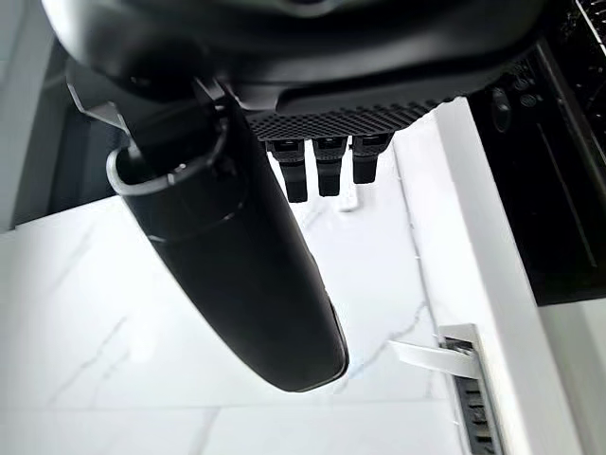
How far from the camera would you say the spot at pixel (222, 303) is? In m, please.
0.065 m

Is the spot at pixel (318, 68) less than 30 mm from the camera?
No

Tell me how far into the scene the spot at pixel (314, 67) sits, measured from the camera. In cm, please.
5.2 cm

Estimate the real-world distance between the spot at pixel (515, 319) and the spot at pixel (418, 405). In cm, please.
56.5 cm

